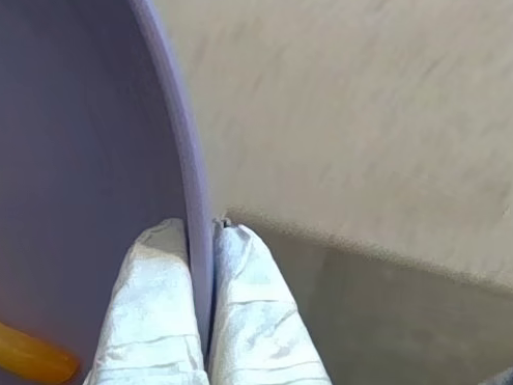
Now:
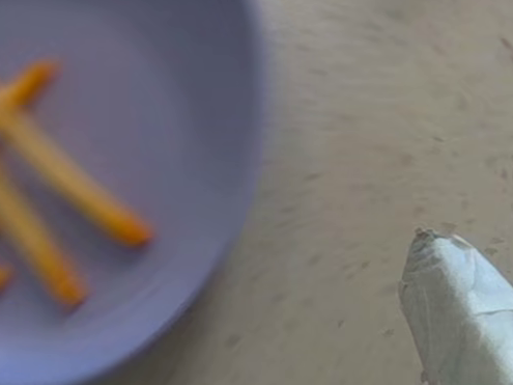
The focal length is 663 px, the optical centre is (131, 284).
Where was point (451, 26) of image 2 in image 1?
out of view
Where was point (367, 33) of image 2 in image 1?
out of view
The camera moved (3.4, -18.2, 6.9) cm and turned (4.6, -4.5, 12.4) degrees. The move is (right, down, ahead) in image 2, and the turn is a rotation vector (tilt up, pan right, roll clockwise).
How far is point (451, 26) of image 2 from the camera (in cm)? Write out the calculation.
Same point in image 1: out of view, so can't triangulate
Depth by eye ~ 19.4 cm
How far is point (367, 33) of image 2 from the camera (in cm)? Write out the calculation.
Same point in image 1: out of view, so can't triangulate
Depth by eye ~ 20.3 cm
